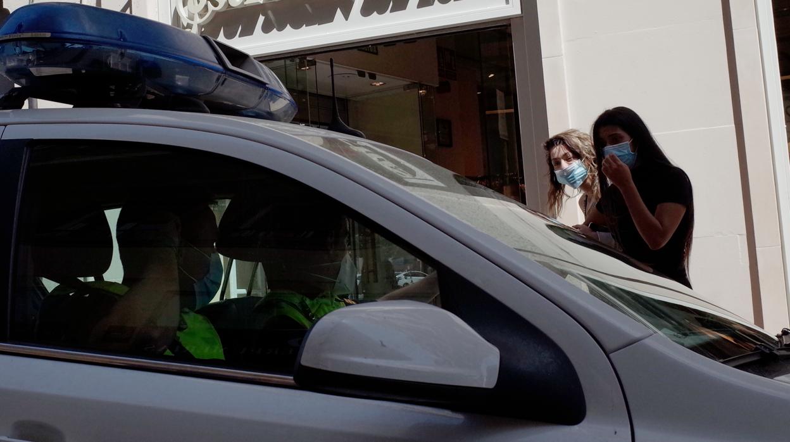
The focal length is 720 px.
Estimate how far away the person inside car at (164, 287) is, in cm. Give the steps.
Edge pixels: (155, 198), (155, 354)
Physical span ≈ 34.3 cm
Span in pixels = 354 − 198 = 156 px
Distance = focal length × physical span / span in pixels = 720 × 34.3 / 156 = 158.3 cm
